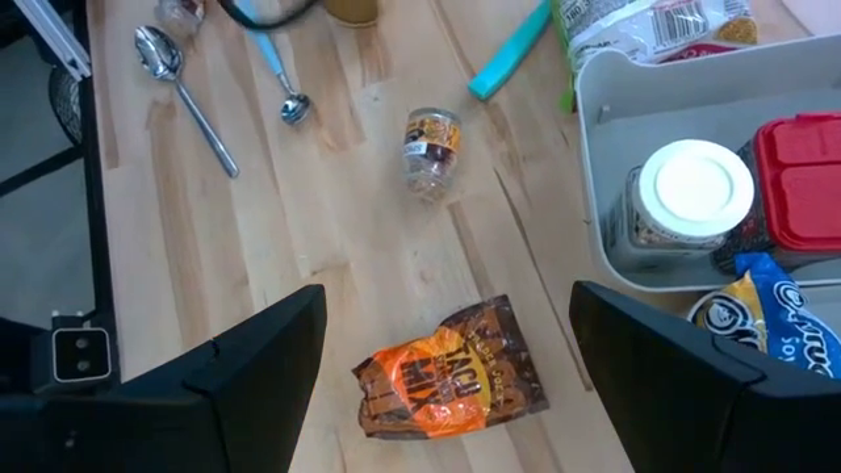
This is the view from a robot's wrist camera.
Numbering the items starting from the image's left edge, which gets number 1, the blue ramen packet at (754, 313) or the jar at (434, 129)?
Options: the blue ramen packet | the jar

the jar

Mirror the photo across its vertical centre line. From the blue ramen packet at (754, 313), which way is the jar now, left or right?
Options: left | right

right

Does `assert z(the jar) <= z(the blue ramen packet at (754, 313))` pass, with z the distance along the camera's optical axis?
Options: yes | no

no

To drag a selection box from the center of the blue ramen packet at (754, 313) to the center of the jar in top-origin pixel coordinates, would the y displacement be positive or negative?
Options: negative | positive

negative

